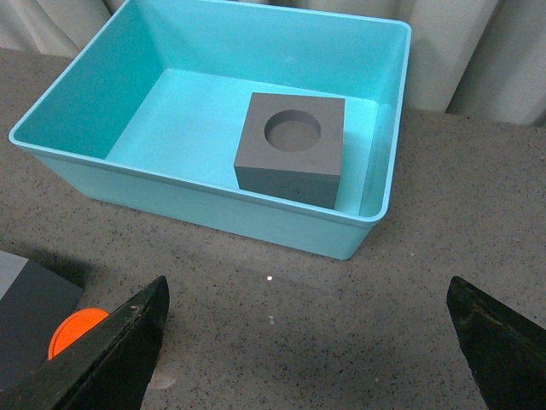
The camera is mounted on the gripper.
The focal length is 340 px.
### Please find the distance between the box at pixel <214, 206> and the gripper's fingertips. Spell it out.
Twenty centimetres

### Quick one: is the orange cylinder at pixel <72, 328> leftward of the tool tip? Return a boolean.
True

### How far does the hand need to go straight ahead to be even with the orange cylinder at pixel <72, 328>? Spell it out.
Eight centimetres

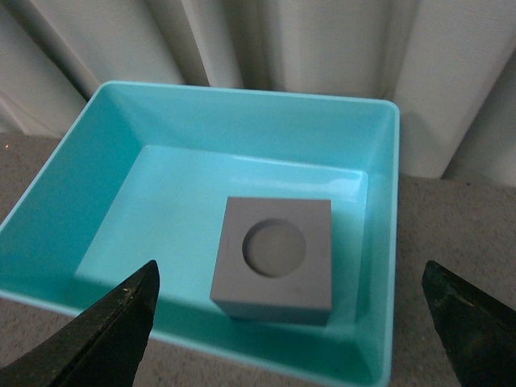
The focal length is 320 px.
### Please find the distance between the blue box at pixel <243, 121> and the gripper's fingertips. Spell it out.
Twenty-eight centimetres

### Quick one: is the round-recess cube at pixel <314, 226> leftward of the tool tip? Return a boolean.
False

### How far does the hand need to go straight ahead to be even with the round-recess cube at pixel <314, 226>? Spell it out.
Fourteen centimetres

